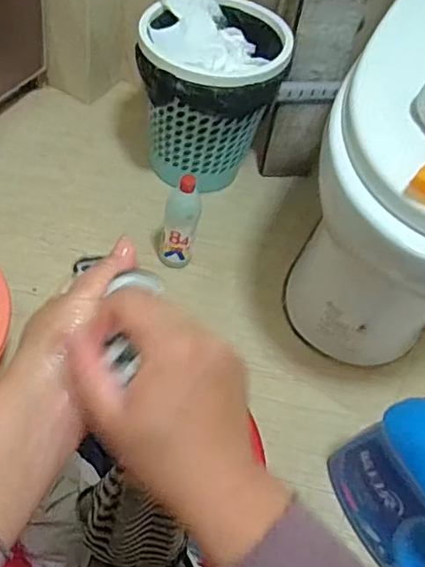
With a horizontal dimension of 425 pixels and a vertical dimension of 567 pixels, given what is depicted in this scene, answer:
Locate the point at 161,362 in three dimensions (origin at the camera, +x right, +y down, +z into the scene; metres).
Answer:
(-0.027, 0.040, 0.274)

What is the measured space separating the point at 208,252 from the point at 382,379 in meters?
0.38

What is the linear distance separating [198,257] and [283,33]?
421 millimetres

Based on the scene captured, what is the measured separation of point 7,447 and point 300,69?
36.61 inches

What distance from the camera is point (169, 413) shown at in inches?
10.60

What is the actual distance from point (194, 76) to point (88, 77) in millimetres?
396

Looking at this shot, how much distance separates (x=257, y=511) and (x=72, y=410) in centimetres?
11.2

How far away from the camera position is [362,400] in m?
0.95

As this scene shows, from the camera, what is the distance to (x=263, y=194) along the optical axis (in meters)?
1.17

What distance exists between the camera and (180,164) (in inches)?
42.01

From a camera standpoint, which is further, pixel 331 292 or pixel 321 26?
pixel 321 26

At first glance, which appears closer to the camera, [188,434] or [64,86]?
[188,434]

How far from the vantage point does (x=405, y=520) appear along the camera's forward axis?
71.0 cm

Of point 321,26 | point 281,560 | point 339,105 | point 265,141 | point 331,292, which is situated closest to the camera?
point 281,560

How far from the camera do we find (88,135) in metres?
1.18

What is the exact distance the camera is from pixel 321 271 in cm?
90.0

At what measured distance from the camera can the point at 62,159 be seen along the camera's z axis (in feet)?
3.75

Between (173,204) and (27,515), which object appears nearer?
(27,515)

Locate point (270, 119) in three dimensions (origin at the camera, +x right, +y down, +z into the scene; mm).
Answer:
(104, -320, 1106)

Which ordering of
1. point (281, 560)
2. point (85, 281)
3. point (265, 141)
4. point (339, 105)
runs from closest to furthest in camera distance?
point (281, 560), point (85, 281), point (339, 105), point (265, 141)

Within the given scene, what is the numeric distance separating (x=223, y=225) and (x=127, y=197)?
202mm

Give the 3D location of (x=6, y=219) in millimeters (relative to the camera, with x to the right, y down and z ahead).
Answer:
(-405, -126, 1033)

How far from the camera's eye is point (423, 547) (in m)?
0.71
